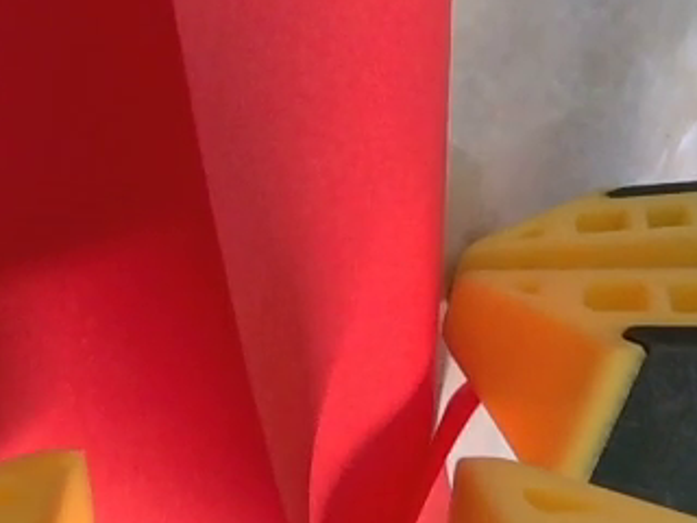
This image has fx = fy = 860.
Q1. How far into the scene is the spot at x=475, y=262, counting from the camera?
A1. approximately 16.0 cm

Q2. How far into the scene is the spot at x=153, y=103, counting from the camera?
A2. approximately 10.0 cm

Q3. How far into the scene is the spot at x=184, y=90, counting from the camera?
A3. approximately 10.2 cm

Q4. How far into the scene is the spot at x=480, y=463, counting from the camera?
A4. approximately 9.0 cm

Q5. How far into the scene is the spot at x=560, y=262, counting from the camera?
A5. approximately 15.1 cm

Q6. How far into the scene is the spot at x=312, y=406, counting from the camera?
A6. approximately 13.8 cm

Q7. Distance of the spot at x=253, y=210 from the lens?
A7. approximately 11.6 cm

